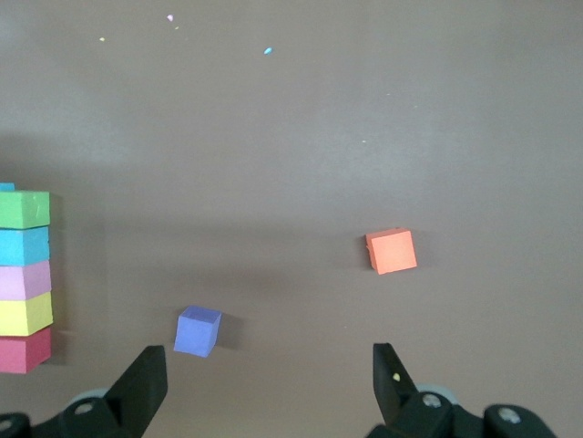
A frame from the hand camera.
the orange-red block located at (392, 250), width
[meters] 0.068
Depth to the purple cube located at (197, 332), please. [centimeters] 58.7
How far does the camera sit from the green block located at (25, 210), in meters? 0.586
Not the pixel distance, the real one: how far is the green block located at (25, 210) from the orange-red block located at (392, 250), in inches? 24.0
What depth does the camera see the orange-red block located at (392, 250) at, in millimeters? 552
